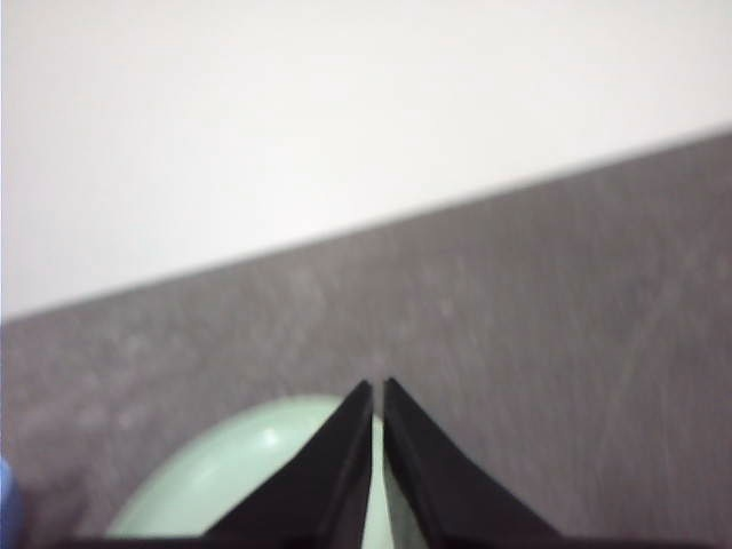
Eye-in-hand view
Is the gripper currently to the right of the green plate near <235, 474>, so that it must move left? True or false?
True.
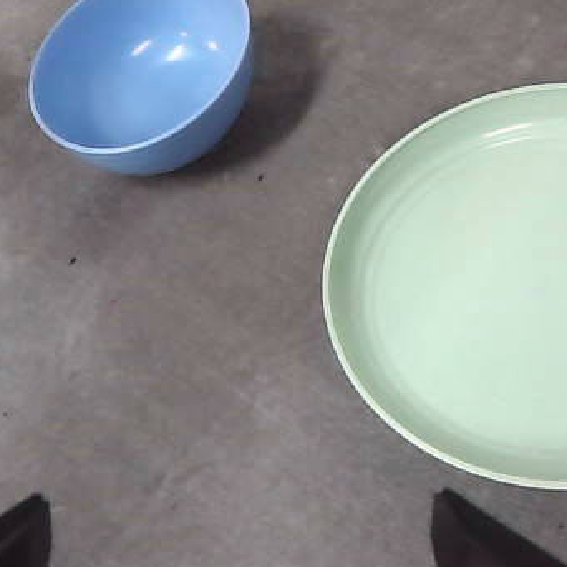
Is the gripper currently to the right of the plate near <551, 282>, so that it must move left? True or false?
False.
